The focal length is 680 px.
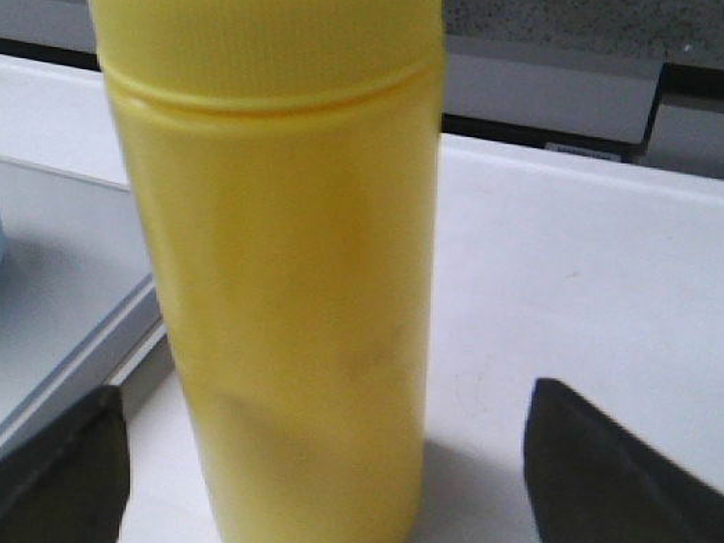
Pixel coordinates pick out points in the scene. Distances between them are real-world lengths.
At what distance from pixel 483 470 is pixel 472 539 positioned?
0.024 m

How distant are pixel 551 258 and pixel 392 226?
19.6 centimetres

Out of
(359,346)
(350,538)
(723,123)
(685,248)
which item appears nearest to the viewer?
(359,346)

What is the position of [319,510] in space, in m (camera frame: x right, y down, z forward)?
(-0.010, 0.056, 0.162)

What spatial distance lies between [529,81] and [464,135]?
0.168 feet

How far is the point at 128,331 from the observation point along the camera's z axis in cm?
22.8

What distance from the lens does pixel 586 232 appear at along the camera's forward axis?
1.049 ft

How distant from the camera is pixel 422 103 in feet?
0.389

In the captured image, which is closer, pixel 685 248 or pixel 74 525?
pixel 74 525

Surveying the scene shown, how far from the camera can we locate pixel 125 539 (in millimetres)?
106

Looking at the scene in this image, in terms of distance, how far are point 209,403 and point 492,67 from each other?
282mm

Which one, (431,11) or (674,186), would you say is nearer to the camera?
(431,11)

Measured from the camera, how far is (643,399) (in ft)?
0.800

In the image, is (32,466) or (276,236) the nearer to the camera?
(32,466)

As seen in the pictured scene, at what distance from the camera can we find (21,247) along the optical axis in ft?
0.829

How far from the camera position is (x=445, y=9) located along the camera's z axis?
0.346 meters

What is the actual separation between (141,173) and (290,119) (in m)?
0.032

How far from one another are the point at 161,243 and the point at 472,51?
11.18 inches

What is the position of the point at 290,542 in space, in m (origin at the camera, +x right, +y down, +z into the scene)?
(-0.018, 0.066, 0.170)

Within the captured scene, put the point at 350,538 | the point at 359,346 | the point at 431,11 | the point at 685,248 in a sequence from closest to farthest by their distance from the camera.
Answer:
the point at 431,11, the point at 359,346, the point at 350,538, the point at 685,248

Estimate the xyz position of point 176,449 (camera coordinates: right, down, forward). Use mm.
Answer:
(-61, 59, 225)

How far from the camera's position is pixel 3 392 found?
201 millimetres

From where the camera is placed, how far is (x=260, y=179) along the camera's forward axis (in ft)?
0.350
